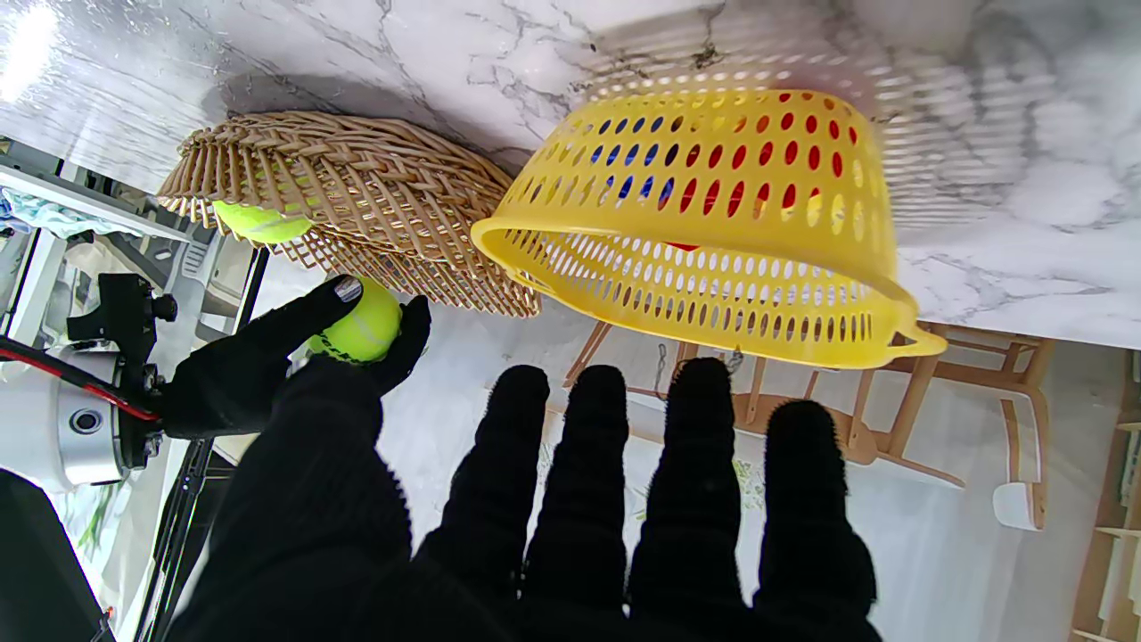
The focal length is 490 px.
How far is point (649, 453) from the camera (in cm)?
67.8
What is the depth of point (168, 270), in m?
1.733
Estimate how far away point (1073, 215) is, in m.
0.185
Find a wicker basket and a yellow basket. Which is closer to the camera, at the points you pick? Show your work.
Wicker basket: pixel (394, 190), depth ≈ 25.0 cm
Yellow basket: pixel (691, 217), depth ≈ 13.7 cm
Compare the depths: 13.7 < 25.0
Closer to the camera: yellow basket
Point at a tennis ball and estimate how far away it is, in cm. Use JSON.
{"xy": [259, 224], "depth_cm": 33.7}
